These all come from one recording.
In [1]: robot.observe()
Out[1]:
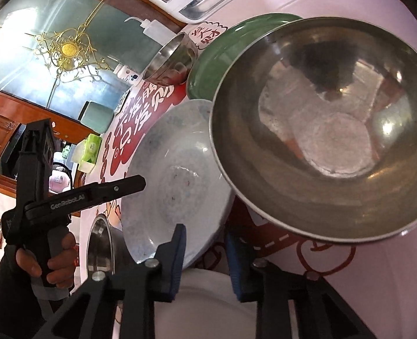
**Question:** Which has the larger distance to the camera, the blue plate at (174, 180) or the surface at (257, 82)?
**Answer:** The blue plate at (174, 180)

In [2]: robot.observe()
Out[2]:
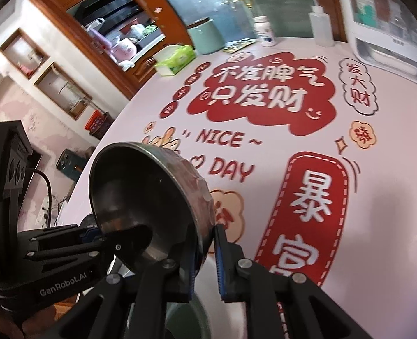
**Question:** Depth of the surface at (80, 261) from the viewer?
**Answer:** 7.0 centimetres

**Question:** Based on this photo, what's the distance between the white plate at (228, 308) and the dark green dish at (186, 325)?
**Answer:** 5.4 centimetres

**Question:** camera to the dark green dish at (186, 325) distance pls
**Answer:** 14.6 centimetres

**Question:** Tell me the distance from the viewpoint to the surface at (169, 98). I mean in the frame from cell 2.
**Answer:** 48.4 centimetres

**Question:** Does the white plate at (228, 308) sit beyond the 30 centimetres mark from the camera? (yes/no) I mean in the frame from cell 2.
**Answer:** No

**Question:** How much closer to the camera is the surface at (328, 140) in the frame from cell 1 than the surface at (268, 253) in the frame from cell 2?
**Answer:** 10.8 centimetres

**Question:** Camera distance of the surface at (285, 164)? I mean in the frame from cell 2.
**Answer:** 23.7 centimetres

